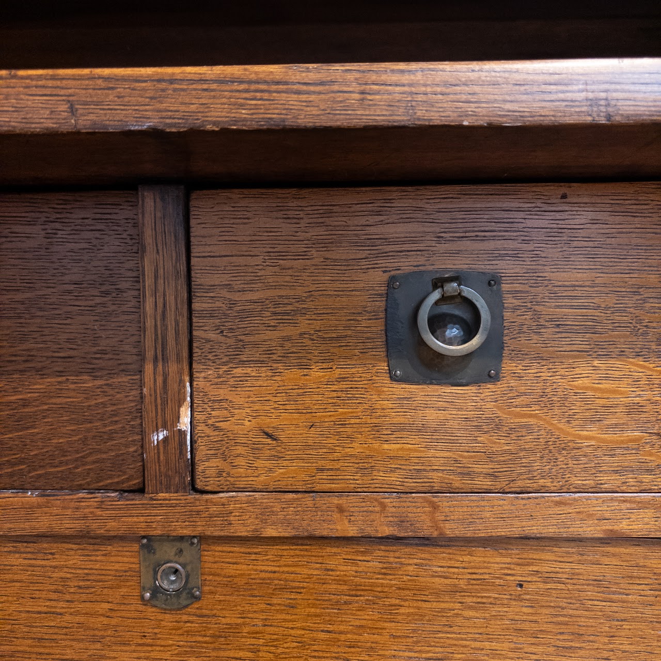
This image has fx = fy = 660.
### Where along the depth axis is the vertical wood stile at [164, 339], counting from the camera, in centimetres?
~30.1 centimetres

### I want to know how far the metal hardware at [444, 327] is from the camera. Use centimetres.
~29.9 centimetres

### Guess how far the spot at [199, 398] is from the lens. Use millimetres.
~304 millimetres

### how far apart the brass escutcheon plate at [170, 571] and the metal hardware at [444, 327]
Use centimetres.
~17.1 centimetres

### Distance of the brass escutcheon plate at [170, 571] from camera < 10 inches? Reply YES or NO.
NO

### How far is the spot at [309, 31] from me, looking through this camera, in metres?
~0.294 metres

